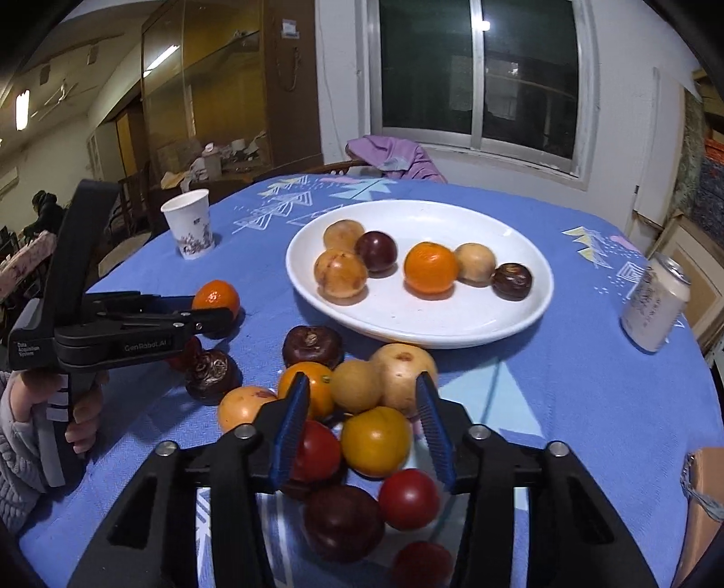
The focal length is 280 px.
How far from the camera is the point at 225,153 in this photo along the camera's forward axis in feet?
4.645

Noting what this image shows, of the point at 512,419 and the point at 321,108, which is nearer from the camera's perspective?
the point at 512,419

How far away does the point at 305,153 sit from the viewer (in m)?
1.250

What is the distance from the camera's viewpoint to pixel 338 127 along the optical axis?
4.113 ft

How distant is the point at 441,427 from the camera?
0.079 metres

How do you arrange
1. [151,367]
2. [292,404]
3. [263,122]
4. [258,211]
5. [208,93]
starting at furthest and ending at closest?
[208,93] → [263,122] → [258,211] → [151,367] → [292,404]

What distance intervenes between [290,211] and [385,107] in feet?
4.076

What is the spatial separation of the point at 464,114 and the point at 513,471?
1.523 m

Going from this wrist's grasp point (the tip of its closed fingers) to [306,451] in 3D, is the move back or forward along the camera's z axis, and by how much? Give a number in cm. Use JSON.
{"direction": "back", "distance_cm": 2.3}

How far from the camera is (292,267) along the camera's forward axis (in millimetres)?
230

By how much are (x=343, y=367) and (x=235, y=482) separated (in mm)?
87

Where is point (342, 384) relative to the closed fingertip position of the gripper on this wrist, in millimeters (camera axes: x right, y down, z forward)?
(-12, 0, 2)

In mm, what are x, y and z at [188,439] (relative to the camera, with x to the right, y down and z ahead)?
(-119, 89, 146)

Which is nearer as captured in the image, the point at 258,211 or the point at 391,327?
the point at 391,327

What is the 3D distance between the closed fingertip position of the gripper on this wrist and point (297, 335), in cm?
8.1

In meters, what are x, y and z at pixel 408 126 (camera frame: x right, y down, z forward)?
(0.239, -0.984, 1.259)

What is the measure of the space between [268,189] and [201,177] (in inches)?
36.56

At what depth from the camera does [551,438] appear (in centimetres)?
13.8

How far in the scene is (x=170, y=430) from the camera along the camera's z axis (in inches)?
5.86

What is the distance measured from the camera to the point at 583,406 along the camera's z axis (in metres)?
0.151

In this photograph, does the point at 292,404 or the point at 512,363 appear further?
the point at 512,363

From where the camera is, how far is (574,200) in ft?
3.206

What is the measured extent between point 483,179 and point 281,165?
956 mm

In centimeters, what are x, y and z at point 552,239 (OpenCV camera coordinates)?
(28.7, -10.6, 34.6)

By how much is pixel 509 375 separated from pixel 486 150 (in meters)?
1.366

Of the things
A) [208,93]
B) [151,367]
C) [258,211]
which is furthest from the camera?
[208,93]

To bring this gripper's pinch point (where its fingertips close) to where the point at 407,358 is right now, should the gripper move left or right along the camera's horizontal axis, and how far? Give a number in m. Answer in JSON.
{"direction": "right", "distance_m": 0.023}
